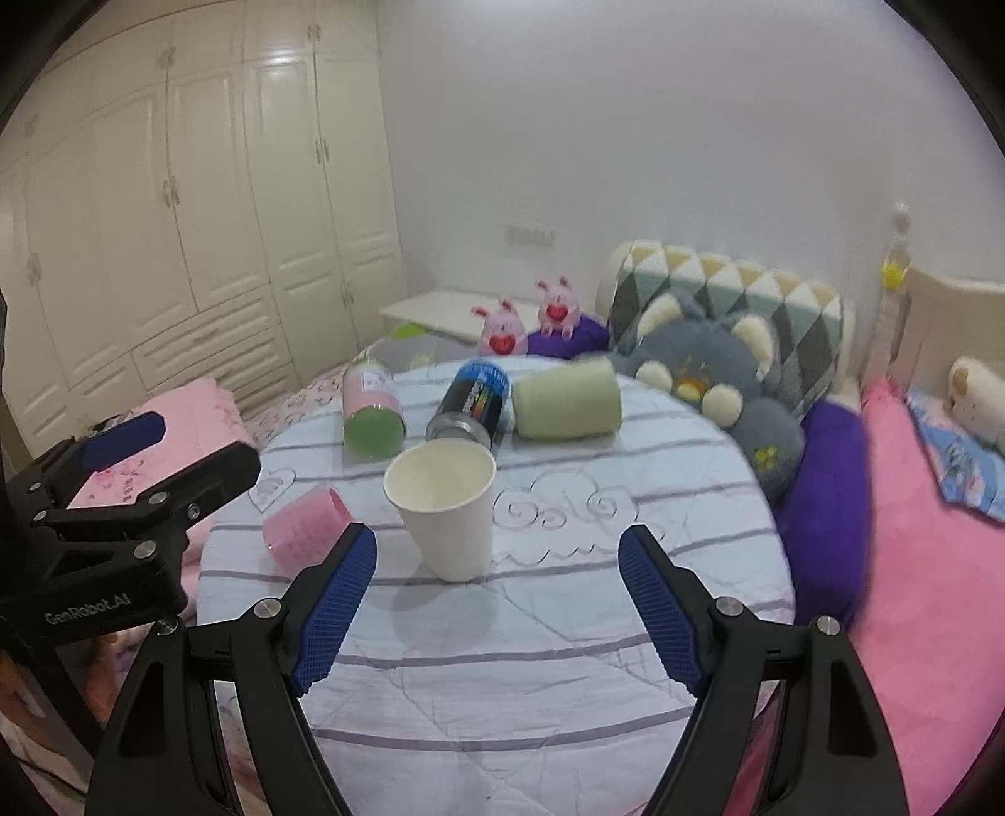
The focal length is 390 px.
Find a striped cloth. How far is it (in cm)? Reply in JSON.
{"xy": [518, 690], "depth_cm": 19.5}
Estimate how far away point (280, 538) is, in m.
0.248
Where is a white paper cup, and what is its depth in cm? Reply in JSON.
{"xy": [438, 483], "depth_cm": 27.8}
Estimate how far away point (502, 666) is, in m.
0.209
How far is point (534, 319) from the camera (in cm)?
138.6
